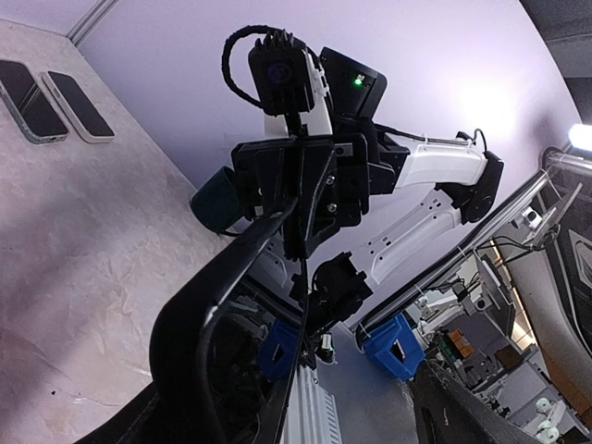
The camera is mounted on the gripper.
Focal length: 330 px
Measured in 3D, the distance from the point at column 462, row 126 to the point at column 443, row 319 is ninety-two centimetres.
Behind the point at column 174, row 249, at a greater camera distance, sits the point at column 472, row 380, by two hundred sixty-seven centimetres.
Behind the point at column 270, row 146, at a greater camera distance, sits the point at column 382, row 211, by fifty-one centimetres.
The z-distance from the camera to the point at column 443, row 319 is one hundred twenty-eight centimetres.
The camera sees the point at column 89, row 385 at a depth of eighteen centimetres.
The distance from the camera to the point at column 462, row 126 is sixty-eight centimetres.
